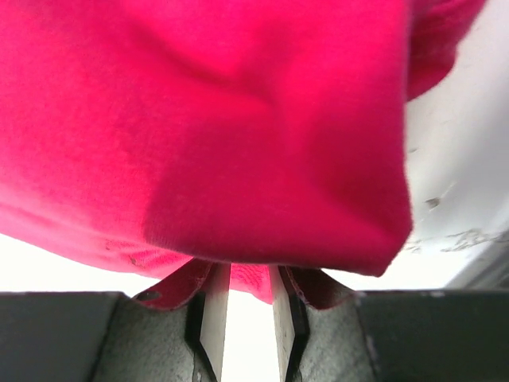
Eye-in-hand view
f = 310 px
| the red cloth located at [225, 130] depth estimate (cm) | 10.7 |
| L/R offset from the jaws to the red cloth (cm) | left 0.7 |
